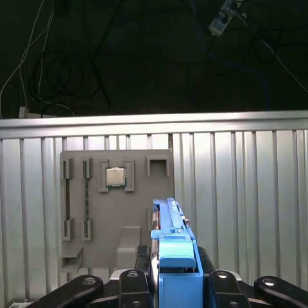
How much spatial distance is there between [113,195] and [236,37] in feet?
3.999

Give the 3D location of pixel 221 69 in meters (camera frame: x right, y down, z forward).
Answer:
(0.352, -0.442, 1.331)

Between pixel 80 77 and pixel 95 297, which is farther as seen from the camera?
pixel 80 77

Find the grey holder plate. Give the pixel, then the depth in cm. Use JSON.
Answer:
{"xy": [98, 225], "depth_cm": 46.6}

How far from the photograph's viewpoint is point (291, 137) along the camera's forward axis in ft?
1.594

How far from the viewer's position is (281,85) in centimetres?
134.2

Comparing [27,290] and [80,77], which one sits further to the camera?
[80,77]

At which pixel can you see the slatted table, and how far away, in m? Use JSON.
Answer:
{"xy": [270, 193], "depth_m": 0.484}

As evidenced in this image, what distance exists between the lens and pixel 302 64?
1346 millimetres

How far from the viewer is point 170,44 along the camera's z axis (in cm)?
132.1

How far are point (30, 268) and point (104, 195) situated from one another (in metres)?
0.201

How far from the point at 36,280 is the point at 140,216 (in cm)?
23.1

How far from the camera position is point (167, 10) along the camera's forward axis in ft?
4.321

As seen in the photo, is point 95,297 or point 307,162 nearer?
point 95,297

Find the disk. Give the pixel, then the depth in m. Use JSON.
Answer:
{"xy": [171, 225], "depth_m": 0.165}

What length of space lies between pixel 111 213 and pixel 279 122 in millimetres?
361

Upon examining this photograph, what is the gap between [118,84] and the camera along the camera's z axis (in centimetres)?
131.5

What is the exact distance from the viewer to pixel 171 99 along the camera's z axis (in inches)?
52.02

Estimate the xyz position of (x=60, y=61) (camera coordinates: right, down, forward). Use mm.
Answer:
(-484, -481, 1316)

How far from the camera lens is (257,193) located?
48.3 cm
